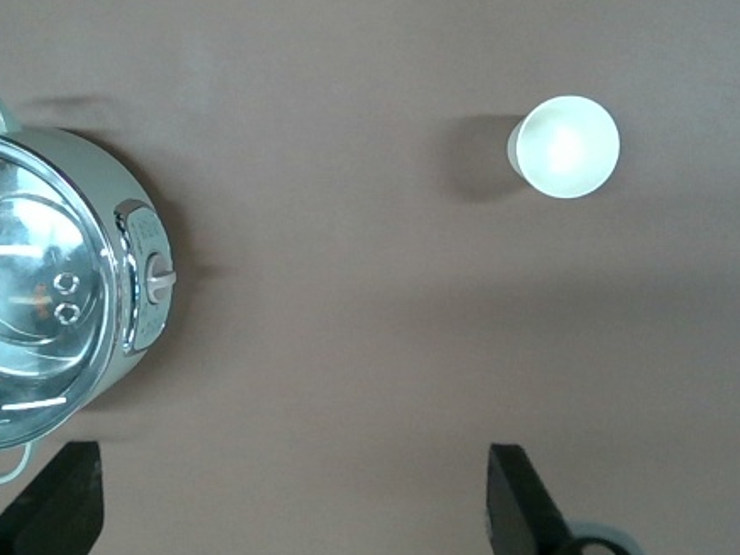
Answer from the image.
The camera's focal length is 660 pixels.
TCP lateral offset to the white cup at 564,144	18 centimeters to the right.
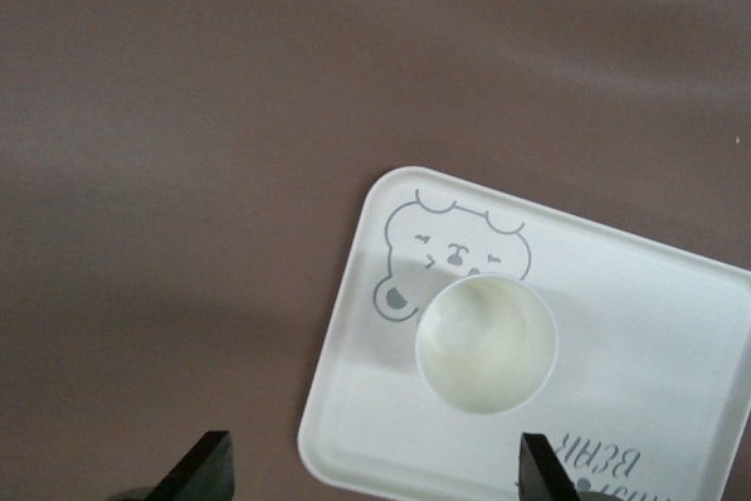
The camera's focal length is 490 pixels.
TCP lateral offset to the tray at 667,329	20 centimeters to the right.
